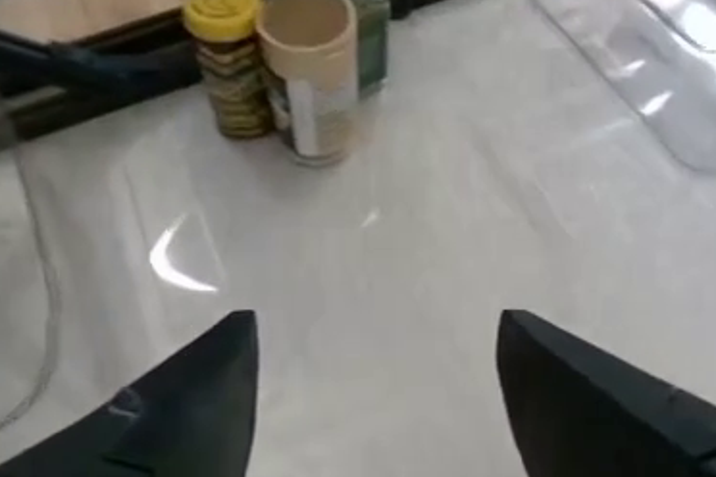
The yellow-lidded spice jar at column 224, row 6: nearer than 40cm to the end effector's fingertips? Write 1 for yes and 0 for no. -> 1
